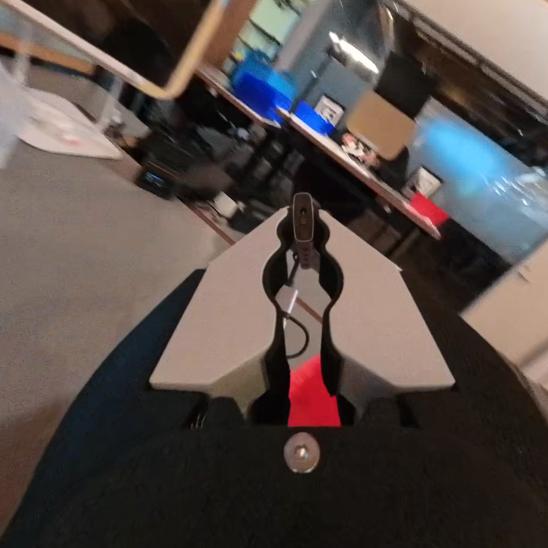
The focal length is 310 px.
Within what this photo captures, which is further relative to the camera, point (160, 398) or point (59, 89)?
point (59, 89)

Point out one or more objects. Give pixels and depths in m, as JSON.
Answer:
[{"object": "slim dark-grey metal hub", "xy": [303, 221], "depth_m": 0.125}]

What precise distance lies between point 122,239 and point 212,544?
0.492m

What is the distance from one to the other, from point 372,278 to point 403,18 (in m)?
4.426

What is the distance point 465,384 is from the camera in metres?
0.063

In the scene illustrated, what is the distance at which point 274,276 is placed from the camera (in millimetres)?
101

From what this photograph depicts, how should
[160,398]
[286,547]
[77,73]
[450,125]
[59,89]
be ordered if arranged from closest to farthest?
[286,547], [160,398], [59,89], [77,73], [450,125]

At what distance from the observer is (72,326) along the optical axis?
0.352 meters

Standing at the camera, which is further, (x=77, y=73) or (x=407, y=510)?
(x=77, y=73)

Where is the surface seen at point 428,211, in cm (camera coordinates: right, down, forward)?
(99.5, -40.8, 184.4)

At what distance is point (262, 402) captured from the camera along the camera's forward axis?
0.346 m

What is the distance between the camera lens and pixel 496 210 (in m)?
3.267

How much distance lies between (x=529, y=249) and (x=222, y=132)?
359.1 centimetres

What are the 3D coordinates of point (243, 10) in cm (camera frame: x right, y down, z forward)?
(-25.5, -228.3, 245.2)

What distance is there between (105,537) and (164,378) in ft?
0.086

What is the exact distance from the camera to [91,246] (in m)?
0.441

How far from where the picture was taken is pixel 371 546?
0.044 meters

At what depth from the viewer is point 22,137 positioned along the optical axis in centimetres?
51.6
